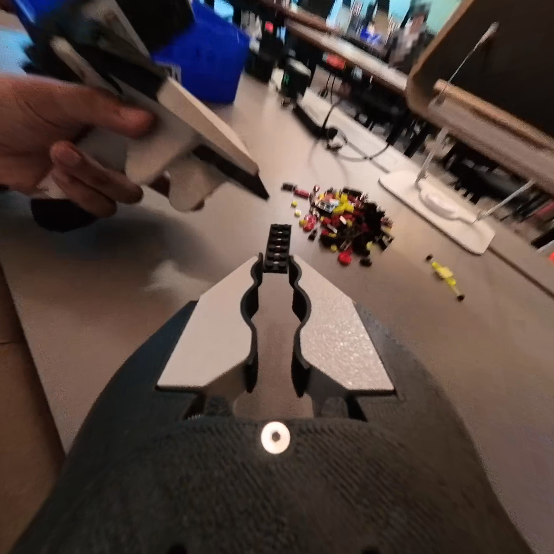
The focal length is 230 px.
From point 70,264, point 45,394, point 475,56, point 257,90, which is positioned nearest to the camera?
point 45,394

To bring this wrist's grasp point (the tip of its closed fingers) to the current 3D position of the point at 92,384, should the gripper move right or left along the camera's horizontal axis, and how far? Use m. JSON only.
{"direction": "left", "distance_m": 0.107}

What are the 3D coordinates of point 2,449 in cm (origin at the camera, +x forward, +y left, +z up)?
(11.3, 13.3, -8.4)

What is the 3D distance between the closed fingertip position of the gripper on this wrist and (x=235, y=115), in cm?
41.2

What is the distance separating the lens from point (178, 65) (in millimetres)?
367

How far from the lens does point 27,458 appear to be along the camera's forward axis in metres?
0.113

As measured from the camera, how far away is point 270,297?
211mm

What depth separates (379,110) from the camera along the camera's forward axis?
6.075 feet

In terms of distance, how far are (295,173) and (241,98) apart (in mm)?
277

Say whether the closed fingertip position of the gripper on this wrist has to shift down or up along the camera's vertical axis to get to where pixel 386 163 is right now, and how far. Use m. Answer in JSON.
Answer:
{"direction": "up", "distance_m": 0.247}

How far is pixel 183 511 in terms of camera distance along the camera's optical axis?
0.040 meters

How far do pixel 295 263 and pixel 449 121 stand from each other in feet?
1.281

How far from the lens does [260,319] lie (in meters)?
0.194

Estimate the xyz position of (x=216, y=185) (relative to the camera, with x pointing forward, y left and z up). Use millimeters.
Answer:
(182, 47, 72)

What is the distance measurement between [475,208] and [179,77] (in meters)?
0.658

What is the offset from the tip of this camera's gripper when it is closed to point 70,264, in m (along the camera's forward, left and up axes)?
(0.020, 0.153, -0.005)

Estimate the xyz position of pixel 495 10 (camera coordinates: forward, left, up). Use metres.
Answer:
(0.304, -0.285, 0.348)

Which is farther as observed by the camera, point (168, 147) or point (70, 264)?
point (70, 264)

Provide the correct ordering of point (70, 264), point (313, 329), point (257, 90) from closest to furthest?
point (313, 329) → point (70, 264) → point (257, 90)

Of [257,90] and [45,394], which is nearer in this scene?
[45,394]

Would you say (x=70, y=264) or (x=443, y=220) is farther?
(x=443, y=220)

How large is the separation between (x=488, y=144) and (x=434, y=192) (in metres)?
0.187

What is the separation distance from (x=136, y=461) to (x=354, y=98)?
2.267 meters

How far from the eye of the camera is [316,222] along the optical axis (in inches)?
12.05

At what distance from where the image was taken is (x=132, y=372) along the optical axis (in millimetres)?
67

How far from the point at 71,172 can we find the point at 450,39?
1.634 feet

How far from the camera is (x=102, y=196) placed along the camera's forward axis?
0.167 meters
